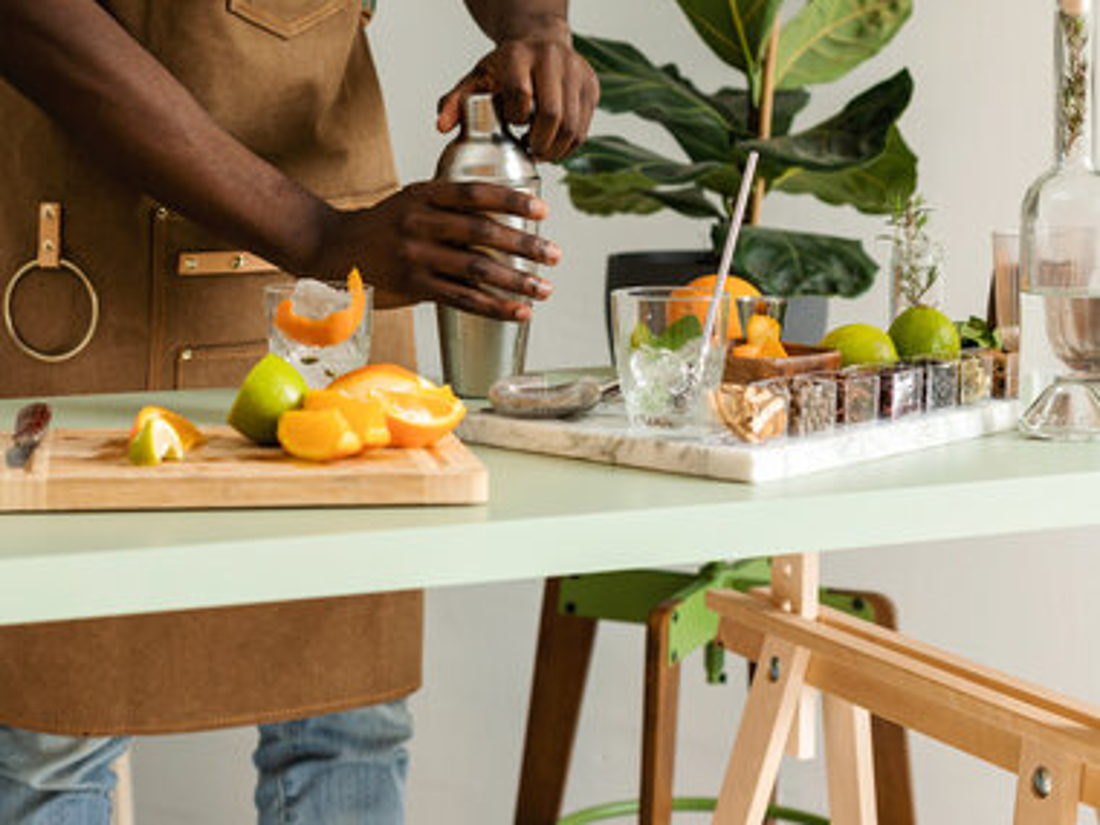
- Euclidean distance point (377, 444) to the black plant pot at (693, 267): 1.35 m
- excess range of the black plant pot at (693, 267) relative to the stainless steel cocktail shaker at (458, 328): 1.00 m
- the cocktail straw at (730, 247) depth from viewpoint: 1.96 m
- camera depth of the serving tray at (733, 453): 1.86 m
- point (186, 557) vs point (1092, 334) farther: point (1092, 334)
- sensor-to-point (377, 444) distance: 1.83 m
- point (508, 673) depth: 3.78 m
